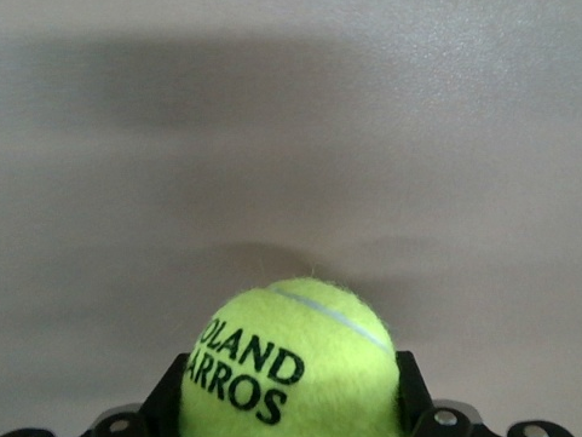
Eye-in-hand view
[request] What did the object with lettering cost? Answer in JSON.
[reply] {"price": null, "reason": "can't tell the price from the photo"}
[request] hey which is further back, the spot at pixel (190,19) or the tennis ball at pixel (291,384)
[reply] The spot at pixel (190,19)
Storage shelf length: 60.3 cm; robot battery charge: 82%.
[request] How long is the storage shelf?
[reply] The storage shelf is 60.3 cm long.
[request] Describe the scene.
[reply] A fuzzy yellow-green tennis ball with black lettering and a pale seam sits between two black gripper fingers at the bottom of the view. Behind it is a plain grey surface with soft shadows and a brighter patch at the upper right.
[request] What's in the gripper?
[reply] The gripper has a yellow-green tennis ball between its black fingers.
